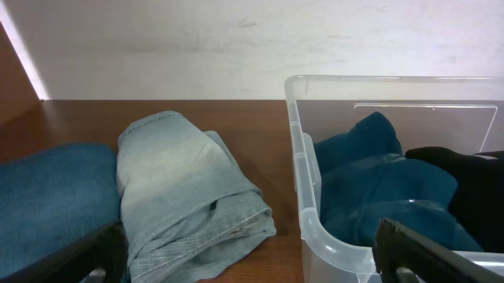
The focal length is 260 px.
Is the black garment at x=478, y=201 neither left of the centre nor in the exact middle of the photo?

Yes.

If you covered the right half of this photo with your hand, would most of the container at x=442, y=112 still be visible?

No.

